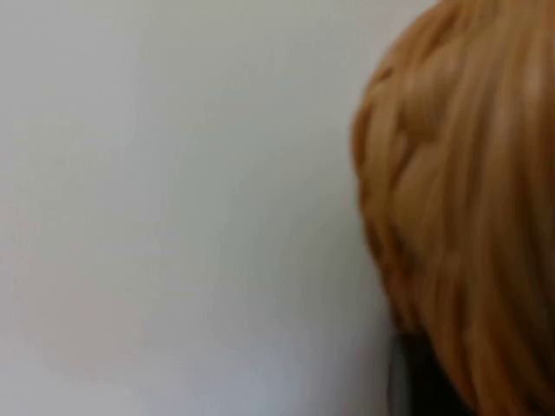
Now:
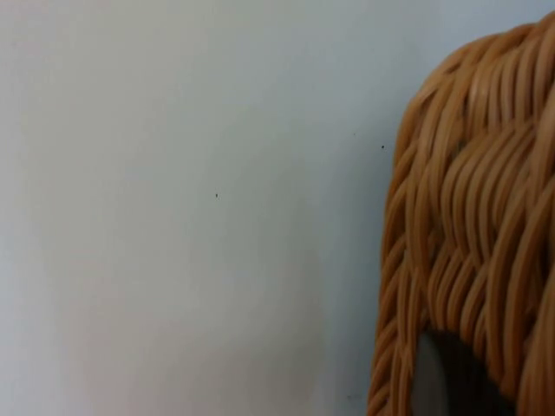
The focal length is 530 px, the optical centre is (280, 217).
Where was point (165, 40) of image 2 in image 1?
out of view
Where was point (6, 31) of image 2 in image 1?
out of view
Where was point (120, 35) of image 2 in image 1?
out of view
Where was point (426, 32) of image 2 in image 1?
out of view
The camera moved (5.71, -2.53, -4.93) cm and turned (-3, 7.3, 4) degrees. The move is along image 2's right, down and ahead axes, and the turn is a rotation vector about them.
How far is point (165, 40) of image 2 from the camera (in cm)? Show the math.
Match in image 1: out of view, so can't triangulate
Estimated depth ≈ 18.3 cm
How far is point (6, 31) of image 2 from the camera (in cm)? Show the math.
Match in image 1: out of view, so can't triangulate
Estimated depth ≈ 15.2 cm
